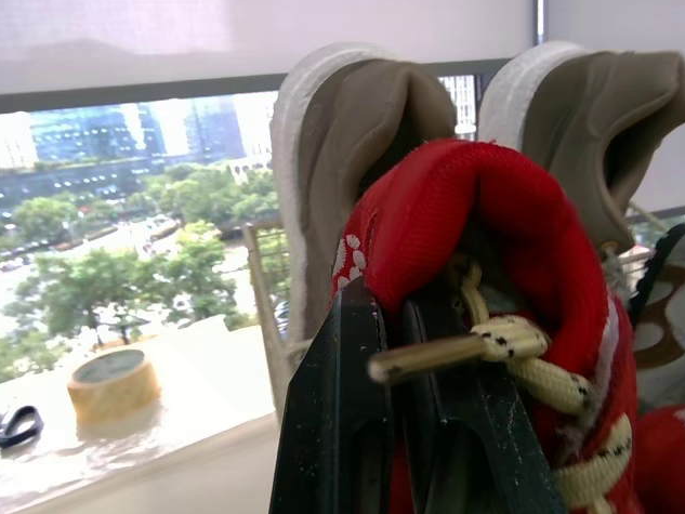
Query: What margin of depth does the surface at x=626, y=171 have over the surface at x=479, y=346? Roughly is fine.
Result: 154 mm
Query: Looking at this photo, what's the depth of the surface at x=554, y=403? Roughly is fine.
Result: 63 mm
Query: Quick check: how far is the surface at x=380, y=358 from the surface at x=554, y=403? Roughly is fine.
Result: 28 mm
